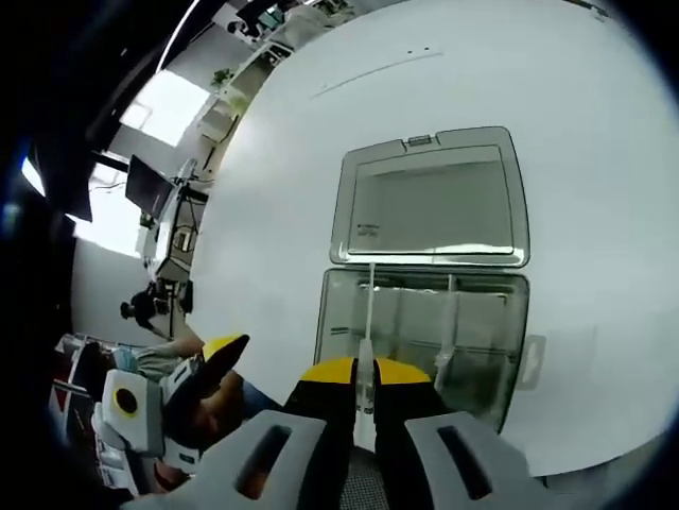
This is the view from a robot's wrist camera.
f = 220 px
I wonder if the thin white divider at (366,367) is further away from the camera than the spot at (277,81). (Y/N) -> N
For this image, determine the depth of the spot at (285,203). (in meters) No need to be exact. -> Roughly 0.33 meters.
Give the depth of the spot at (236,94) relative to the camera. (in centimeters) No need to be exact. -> The spot at (236,94) sits about 246 centimeters away.
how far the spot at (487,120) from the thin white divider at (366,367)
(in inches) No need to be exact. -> 10 inches or so.
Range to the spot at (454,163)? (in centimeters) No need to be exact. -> Somewhere near 17 centimeters.
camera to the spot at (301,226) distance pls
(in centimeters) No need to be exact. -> The spot at (301,226) sits about 30 centimeters away.
